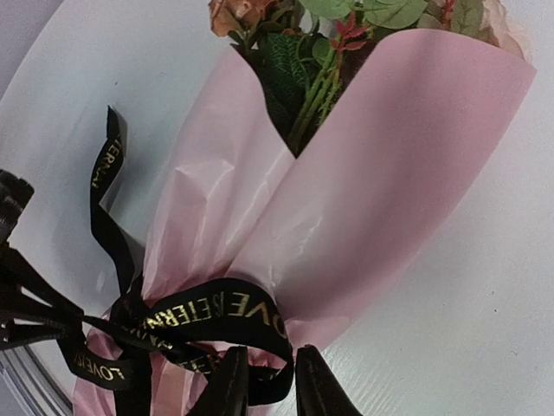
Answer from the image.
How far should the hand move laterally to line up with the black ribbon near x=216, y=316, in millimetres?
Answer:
Roughly 25 mm to the left for the black ribbon near x=216, y=316.
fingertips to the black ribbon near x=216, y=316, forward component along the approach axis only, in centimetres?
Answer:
2.6 cm from the fingertips.
